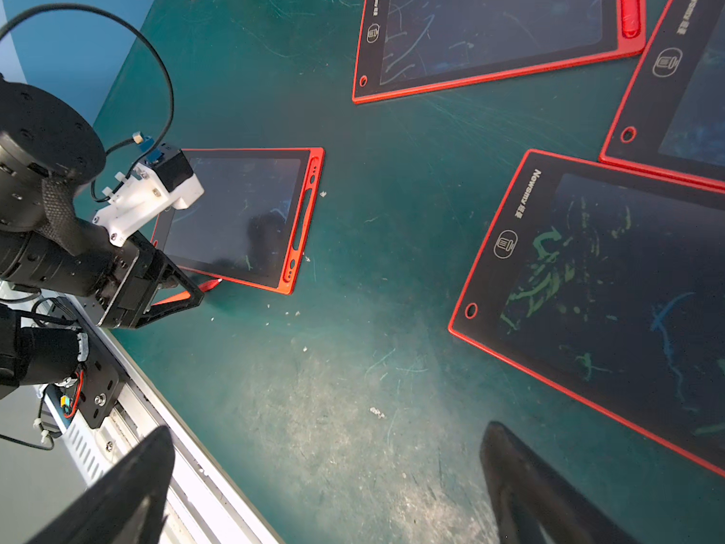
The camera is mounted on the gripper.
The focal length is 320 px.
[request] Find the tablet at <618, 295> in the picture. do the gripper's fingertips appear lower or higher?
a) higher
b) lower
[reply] b)
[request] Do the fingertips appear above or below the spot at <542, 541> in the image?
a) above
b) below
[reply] a)
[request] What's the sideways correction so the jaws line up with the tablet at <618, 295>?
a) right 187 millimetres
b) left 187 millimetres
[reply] a)
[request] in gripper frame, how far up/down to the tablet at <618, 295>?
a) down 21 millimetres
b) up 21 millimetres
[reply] a)
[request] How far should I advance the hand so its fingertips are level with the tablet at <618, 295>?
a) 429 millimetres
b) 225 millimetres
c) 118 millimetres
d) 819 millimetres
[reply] c)
